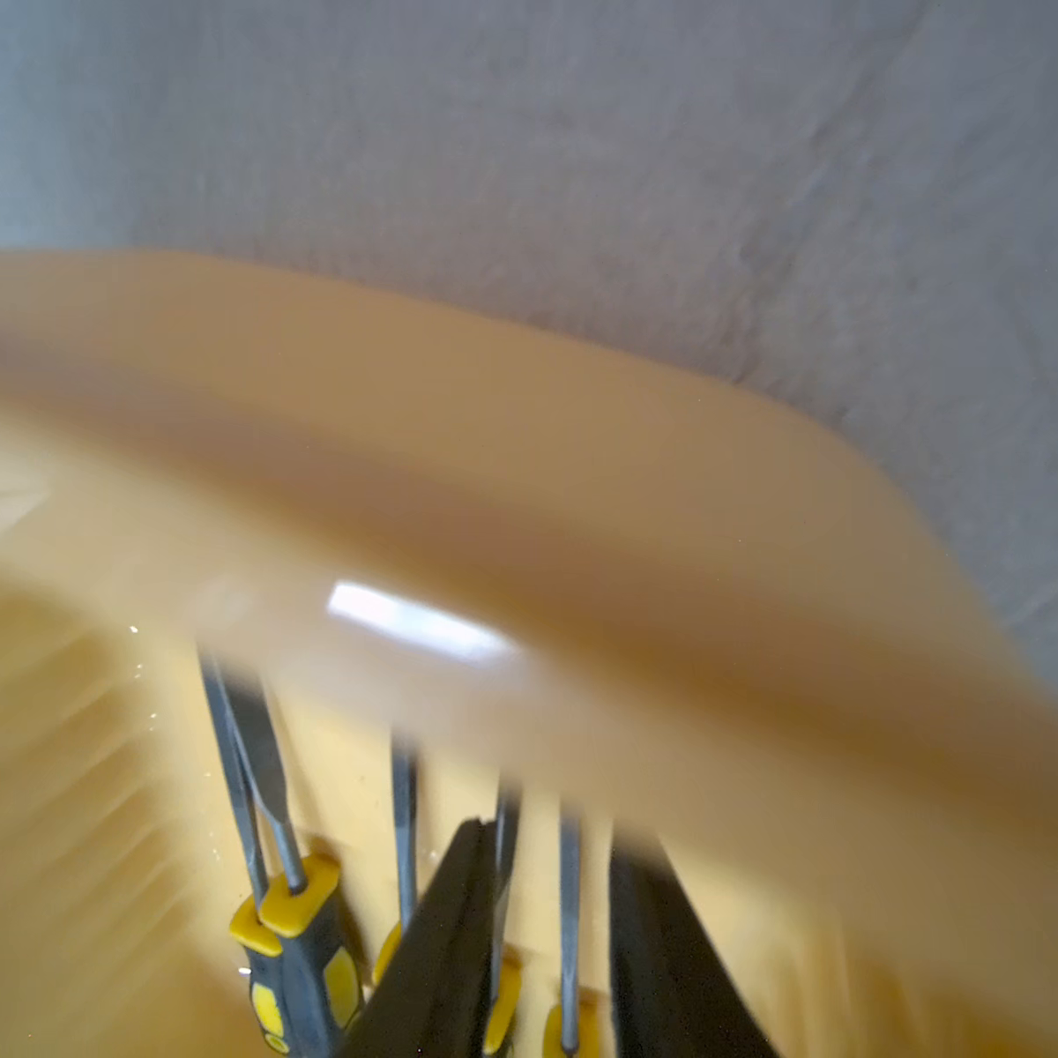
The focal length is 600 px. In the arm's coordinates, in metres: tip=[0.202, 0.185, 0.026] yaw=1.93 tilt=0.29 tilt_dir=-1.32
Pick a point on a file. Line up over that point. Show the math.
File: pixel (570, 879)
Spot straight below the gripper: (584, 779)
Offset right in the picture ≈ -0.002 m
Offset up in the picture ≈ -0.023 m
Picture right, in the arm's axes = (cos(yaw), sin(yaw)) = (cos(1.93), sin(1.93)) = (-0.352, 0.936)
Picture up, in the arm's axes = (-sin(yaw), cos(yaw)) = (-0.936, -0.352)
Move = offset right · picture right + offset up · picture up = -0.002 · (-0.352, 0.936) + (-0.023) · (-0.936, -0.352) = (0.022, 0.006) m
Goal = tip + move = (0.202, 0.185) + (0.022, 0.006) = (0.224, 0.191) m
Distance to move = √(0.022² + 0.006²) = 0.023 m
Already lined up (within 0.02 m)? 0.023 ≥ 0.02, so no
